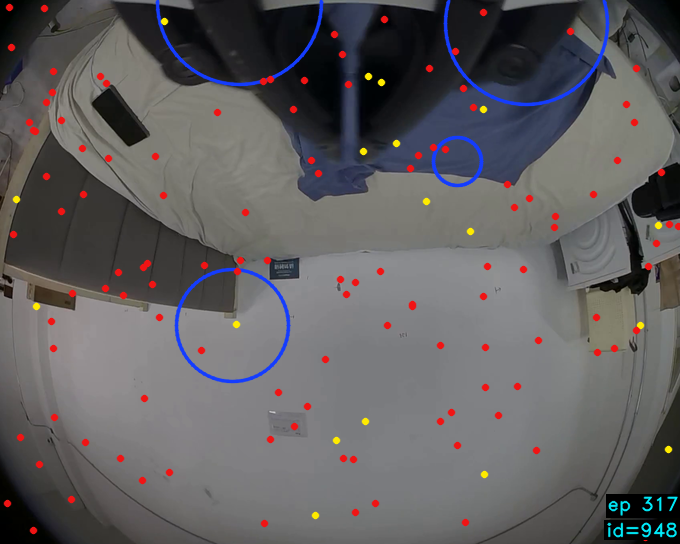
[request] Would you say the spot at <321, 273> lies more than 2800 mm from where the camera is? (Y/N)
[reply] N.
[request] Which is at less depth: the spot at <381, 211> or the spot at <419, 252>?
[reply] The spot at <381, 211>.
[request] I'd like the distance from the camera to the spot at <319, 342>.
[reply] Roughly 1196 mm.
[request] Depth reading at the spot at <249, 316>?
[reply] Roughly 1244 mm.
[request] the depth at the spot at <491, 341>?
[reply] Roughly 1126 mm.
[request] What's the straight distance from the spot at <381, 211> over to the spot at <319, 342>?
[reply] Roughly 790 mm.
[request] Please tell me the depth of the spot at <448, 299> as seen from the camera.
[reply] Roughly 1195 mm.
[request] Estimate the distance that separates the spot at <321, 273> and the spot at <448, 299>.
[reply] Roughly 738 mm.
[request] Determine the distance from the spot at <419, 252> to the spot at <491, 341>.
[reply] Roughly 705 mm.
